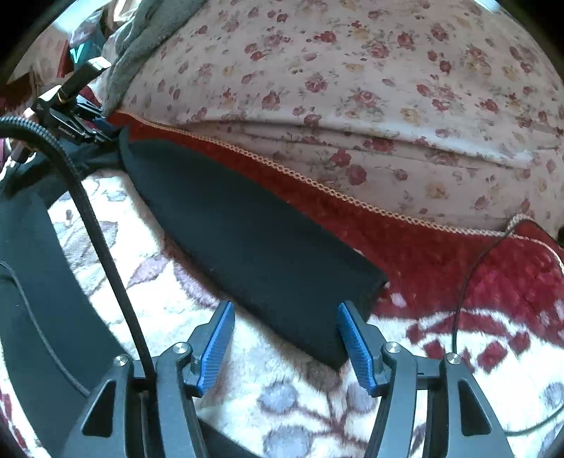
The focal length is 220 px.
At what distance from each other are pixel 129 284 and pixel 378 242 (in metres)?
0.229

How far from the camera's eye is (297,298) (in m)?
0.127

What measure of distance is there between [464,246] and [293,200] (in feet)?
0.655

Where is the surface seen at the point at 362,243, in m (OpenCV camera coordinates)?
(0.081, -0.006, 0.211)

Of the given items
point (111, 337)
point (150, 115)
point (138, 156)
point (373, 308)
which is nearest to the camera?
point (111, 337)

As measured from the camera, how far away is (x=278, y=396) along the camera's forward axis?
0.103 m

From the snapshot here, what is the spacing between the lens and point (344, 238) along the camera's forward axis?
0.689ft

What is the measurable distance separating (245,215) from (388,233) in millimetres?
156

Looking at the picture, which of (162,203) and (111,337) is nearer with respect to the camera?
(111,337)

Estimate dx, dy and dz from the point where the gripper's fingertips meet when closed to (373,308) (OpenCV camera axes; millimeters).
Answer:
(67, 8, 21)

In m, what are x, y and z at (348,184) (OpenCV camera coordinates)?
(0.076, -0.078, 0.241)

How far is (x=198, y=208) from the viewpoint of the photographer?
158 millimetres

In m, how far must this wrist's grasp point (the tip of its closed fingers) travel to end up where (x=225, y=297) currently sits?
0.040

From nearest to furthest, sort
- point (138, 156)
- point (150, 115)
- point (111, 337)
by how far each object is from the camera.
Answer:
1. point (111, 337)
2. point (138, 156)
3. point (150, 115)

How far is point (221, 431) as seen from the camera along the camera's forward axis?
0.269 feet

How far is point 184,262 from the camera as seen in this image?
14.6cm

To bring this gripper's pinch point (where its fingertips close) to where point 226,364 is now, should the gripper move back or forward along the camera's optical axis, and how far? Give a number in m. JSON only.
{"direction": "back", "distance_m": 0.021}

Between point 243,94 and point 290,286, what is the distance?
0.888 ft

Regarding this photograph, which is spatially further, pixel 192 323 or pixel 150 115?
pixel 150 115

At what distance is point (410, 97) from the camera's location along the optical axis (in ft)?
0.594

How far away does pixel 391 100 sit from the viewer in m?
0.189

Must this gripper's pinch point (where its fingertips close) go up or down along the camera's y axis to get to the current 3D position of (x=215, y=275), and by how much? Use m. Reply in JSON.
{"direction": "up", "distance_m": 0.021}

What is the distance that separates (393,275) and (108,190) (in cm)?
30.9

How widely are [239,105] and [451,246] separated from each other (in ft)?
1.044

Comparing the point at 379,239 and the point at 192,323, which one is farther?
the point at 379,239

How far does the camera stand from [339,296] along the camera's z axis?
13.7 centimetres

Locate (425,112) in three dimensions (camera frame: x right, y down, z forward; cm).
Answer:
(16.9, -16.2, 17.7)
